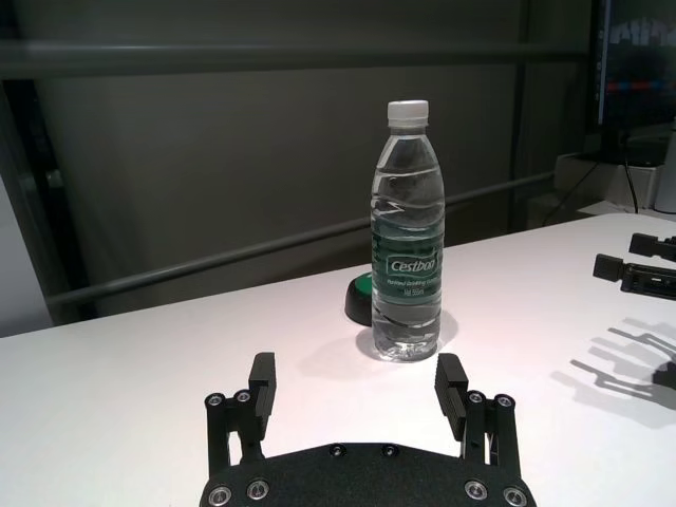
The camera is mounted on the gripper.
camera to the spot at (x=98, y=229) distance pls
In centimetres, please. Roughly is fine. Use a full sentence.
The spot at (x=98, y=229) has a depth from the camera of 83 cm.
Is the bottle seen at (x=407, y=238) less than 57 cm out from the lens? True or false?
True
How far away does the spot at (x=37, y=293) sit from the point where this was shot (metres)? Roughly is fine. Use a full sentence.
From the lens, the spot at (x=37, y=293) is about 0.48 m away.
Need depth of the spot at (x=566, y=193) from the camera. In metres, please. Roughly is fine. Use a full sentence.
The distance between the lens and the spot at (x=566, y=193) is 1.19 m.
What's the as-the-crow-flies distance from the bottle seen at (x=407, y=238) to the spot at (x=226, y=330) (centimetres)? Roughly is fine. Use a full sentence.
distance from the bottle seen at (x=407, y=238) to the spot at (x=226, y=330) is roughly 23 cm
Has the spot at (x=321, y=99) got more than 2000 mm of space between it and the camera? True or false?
False
